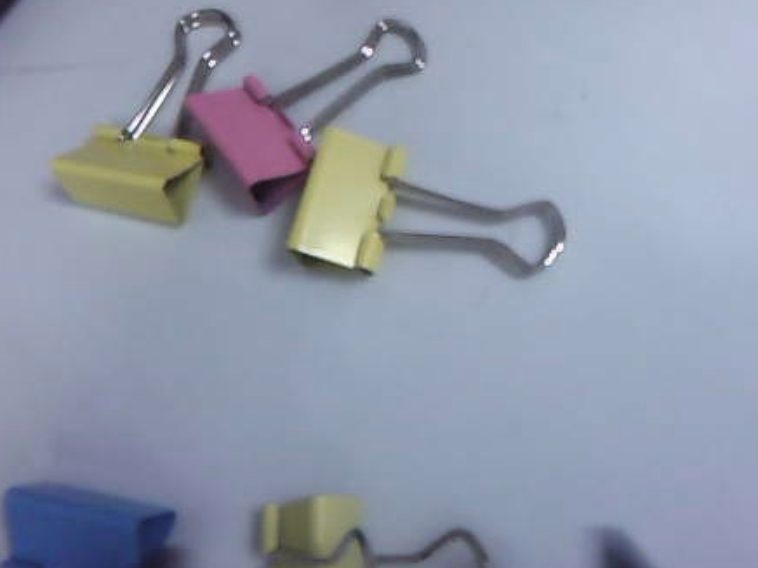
Q1. Which half of the picture (left or right) would you mask so that the blue clip @ (84,530) stays visible? Answer in JSON.
A1. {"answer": "right"}

Q2. If the blue clip @ (84,530) should be pushed away from the pink clip @ (247,139), do the fingers go on its left or right side in the camera image? Answer in JSON.
A2. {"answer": "right"}

